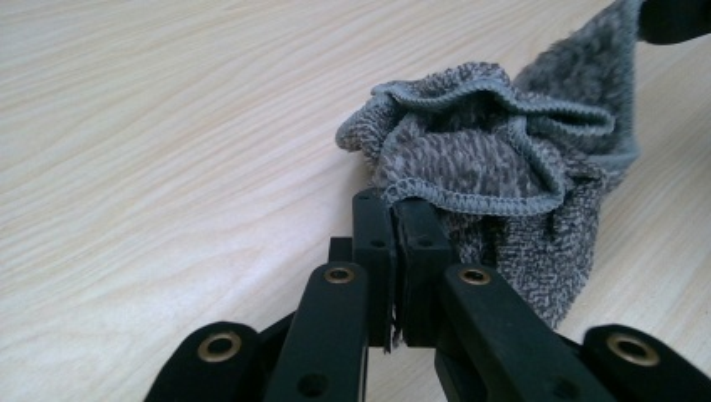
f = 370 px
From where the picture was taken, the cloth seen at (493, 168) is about 10.5 centimetres away.
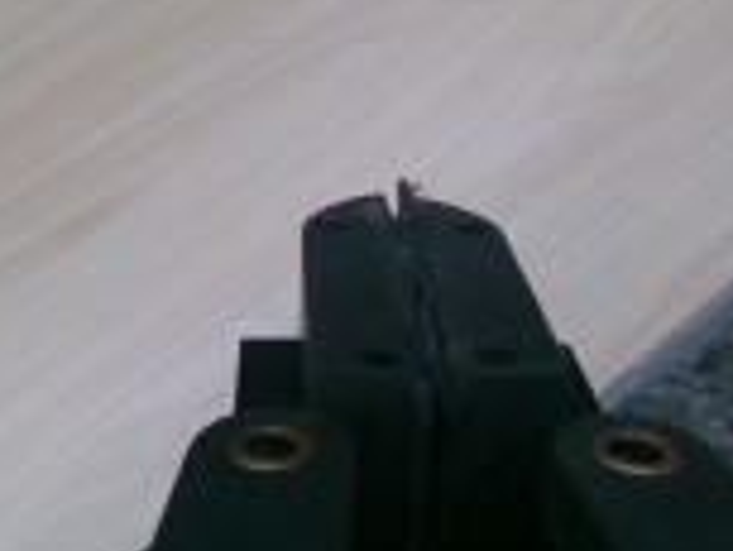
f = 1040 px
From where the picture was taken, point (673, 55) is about 28.8 centimetres away.
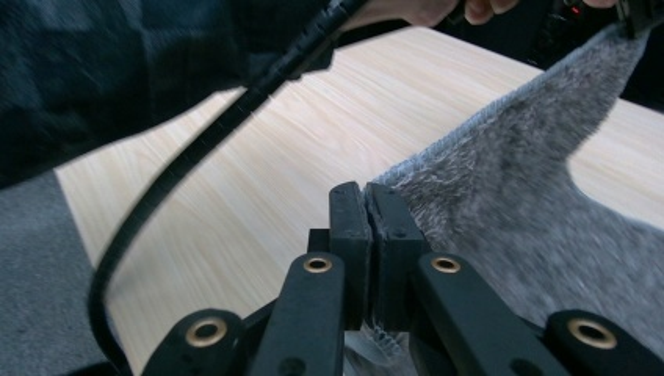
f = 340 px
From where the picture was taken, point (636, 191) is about 32.4 centimetres away.
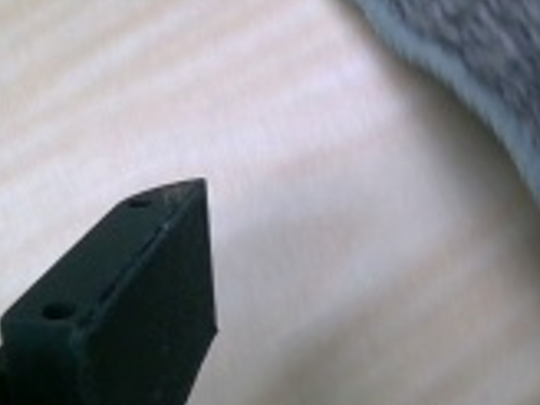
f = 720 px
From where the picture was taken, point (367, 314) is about 12.5 centimetres away.
